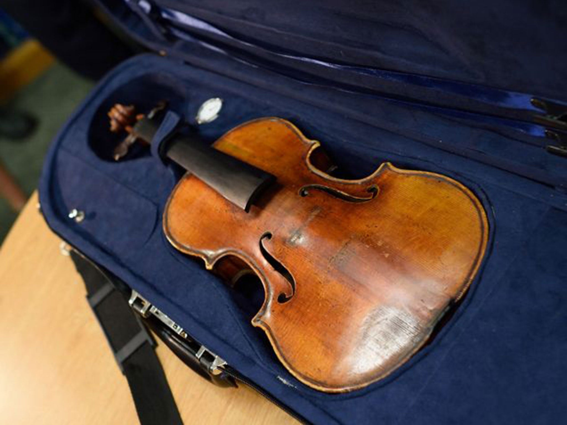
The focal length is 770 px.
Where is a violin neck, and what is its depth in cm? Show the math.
Pixel: (209, 164)
Endpoints: (135, 124), (260, 191)
Size in the image = √((260 − 135)² + (191 − 124)²) = 142 px
Actual size ≈ 18.2 cm
Distance from the camera = focal length × actual size ÷ size in the image = 770 × 18.2 ÷ 142 = 98.7 cm
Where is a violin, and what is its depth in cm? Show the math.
Pixel: (324, 247)
Endpoints: (109, 114), (446, 309)
Size in the image = √((446 − 109)² + (309 − 114)²) = 389 px
Actual size ≈ 45.3 cm
Distance from the camera = focal length × actual size ÷ size in the image = 770 × 45.3 ÷ 389 = 89.7 cm
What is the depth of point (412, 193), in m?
0.897
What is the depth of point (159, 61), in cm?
122.4
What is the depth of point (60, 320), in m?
1.158
